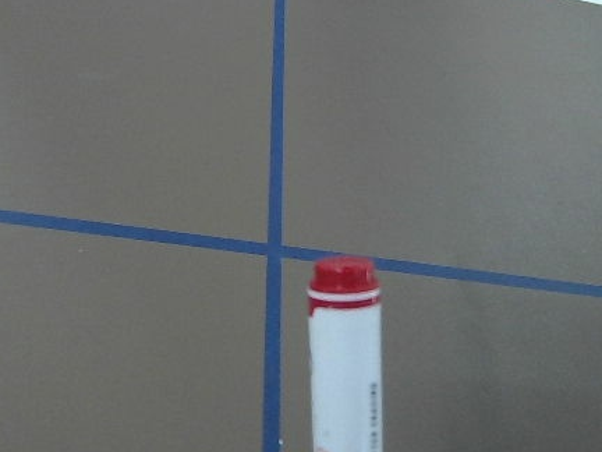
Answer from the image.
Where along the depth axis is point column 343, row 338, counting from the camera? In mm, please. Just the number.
161

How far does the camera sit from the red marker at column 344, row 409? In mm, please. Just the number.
165

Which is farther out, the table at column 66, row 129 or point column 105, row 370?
table at column 66, row 129

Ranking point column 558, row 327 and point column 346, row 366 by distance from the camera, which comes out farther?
point column 558, row 327

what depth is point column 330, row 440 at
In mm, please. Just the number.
167

